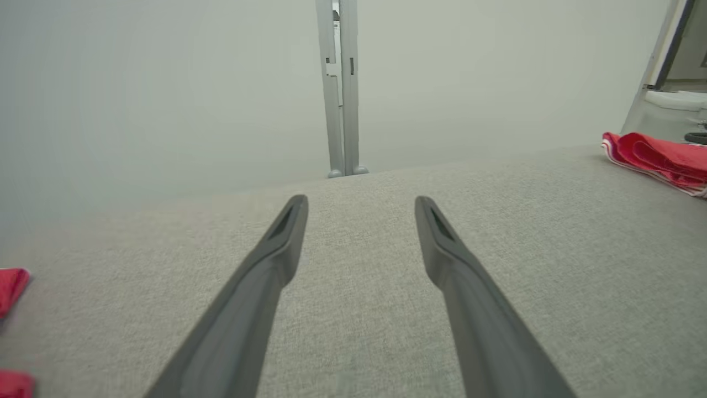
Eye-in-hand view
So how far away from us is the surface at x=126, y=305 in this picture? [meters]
Depth: 0.195m.

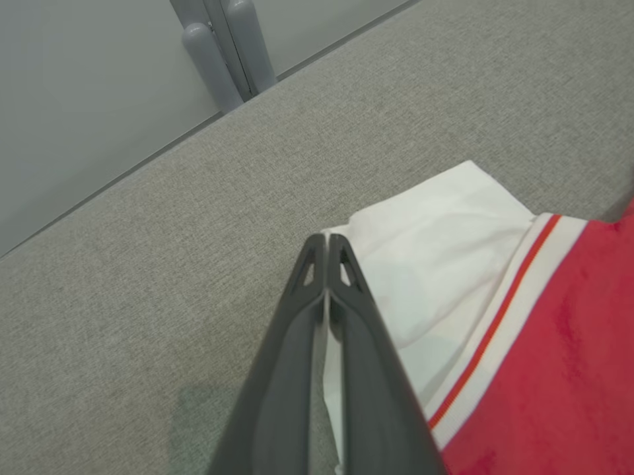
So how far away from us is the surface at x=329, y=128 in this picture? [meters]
Depth: 0.205m.

